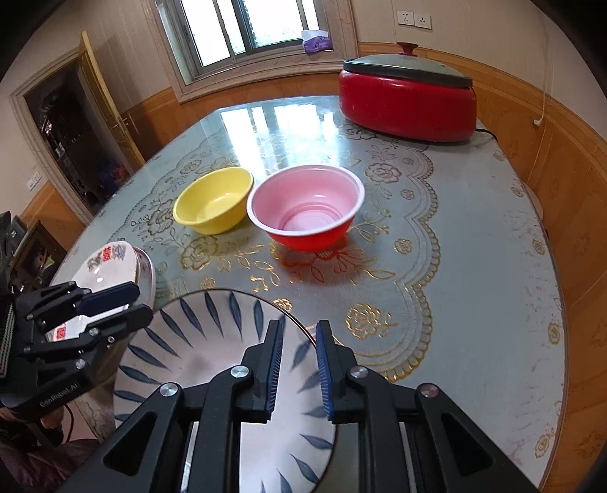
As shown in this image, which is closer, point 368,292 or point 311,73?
point 368,292

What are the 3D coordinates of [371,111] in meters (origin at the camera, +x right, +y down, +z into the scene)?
(0.143, -0.301, 0.368)

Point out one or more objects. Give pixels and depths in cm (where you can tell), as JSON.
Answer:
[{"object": "doorway", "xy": [68, 140]}, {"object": "red electric pot", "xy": [408, 100], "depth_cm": 30.8}, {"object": "table", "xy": [474, 284], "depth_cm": 19.5}, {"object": "yellow bowl", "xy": [214, 199], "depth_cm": 33.9}, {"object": "white flowered plate", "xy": [110, 265], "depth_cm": 25.9}, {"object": "blue-leaf plate", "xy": [212, 353], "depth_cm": 19.3}]

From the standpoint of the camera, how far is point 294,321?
0.150 m

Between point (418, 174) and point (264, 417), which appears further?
point (418, 174)

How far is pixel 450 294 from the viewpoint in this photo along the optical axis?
7.72 inches

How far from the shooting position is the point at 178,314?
0.578 feet

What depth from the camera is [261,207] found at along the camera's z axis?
247 mm

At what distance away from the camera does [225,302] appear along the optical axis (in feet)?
0.574

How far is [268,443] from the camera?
0.472ft

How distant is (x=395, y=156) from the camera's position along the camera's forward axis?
13.69 inches

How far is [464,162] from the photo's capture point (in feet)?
1.042

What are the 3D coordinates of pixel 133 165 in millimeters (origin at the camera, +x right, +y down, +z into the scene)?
(-1792, -1074, 1891)

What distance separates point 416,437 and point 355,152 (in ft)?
1.350

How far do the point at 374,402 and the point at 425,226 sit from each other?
24.5 centimetres

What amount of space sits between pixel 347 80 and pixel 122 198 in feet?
2.030

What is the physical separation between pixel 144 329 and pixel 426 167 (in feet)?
1.424

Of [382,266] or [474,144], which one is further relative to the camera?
[474,144]
